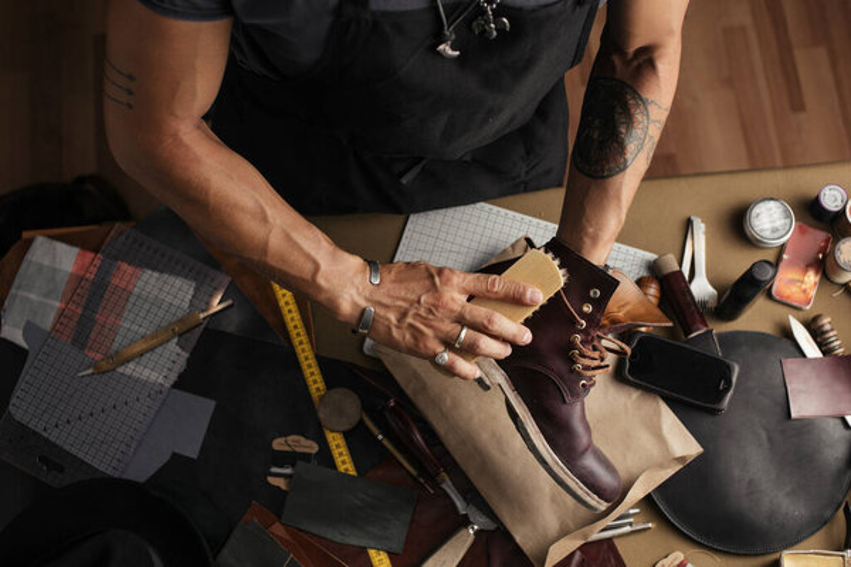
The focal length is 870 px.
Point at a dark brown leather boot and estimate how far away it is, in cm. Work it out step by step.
Position in the image: (566, 377)
Opposite edges: (560, 485), (572, 253)
Size in pixels = √((572 - 560)² + (485 - 253)²) = 232 px
Actual size ≈ 22.5 cm
Depth = focal length × actual size / size in pixels = 870 × 22.5 / 232 = 84.4 cm
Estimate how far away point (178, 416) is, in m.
0.974
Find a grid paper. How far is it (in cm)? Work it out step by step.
Position in the image: (490, 240)
Opposite edges: (404, 231), (654, 254)
Size in pixels = √((654 - 404)² + (254 - 231)²) = 251 px
Actual size ≈ 28.6 cm
Depth = focal length × actual size / size in pixels = 870 × 28.6 / 251 = 99.1 cm
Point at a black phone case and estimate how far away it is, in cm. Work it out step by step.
Position in the image: (680, 372)
Opposite edges: (629, 356), (733, 389)
Size in pixels = √((733 - 629)² + (389 - 356)²) = 109 px
Actual size ≈ 11.3 cm
Depth = focal length × actual size / size in pixels = 870 × 11.3 / 109 = 90.2 cm
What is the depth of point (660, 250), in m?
0.979
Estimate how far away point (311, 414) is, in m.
0.966
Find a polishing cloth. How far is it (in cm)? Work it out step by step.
Position in the image: (349, 508)
Opposite edges: (290, 493), (409, 523)
Size in pixels = √((409 - 290)² + (523 - 493)²) = 123 px
Actual size ≈ 13.2 cm
Depth = focal length × actual size / size in pixels = 870 × 13.2 / 123 = 93.4 cm
